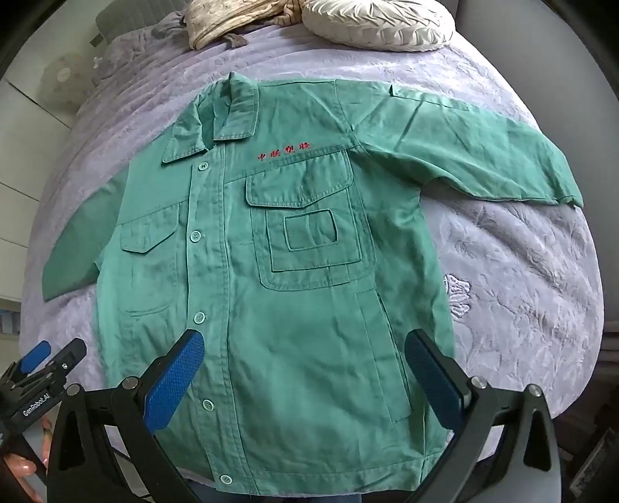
Could you estimate how far the spot at x=292, y=464 is from the camera? A rough figure will do. approx. 20 cm
how far apart the spot at x=324, y=443 and the spot at x=185, y=178
A rough figure will do. approx. 42 cm
Depth check: is the spot at x=281, y=365 in front of the spot at x=479, y=108 from the camera's point of view? Yes or no? yes
what depth is the spot at x=324, y=443 at
A rough figure will do. approx. 20 cm
Is the spot at x=182, y=411 farther from the camera than the spot at x=185, y=178, or is it the other way around? the spot at x=185, y=178
Report the depth value at the spot at x=240, y=81. A rough figure will do. approx. 33 cm
